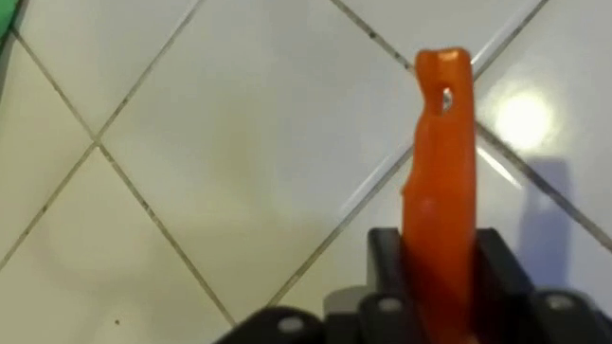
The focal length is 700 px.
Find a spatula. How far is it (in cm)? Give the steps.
Position in the image: (442, 167)
Edge pixels: (403, 215), (475, 215)
Span in the image = 475 - 403 = 72 px
Real span ≈ 1.6 cm
Distance from the camera = focal length * real span / span in the image = 700 * 1.6 / 72 = 15.6 cm
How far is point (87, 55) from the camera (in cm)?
31.5
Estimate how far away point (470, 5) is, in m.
0.232
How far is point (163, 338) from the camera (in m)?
0.277
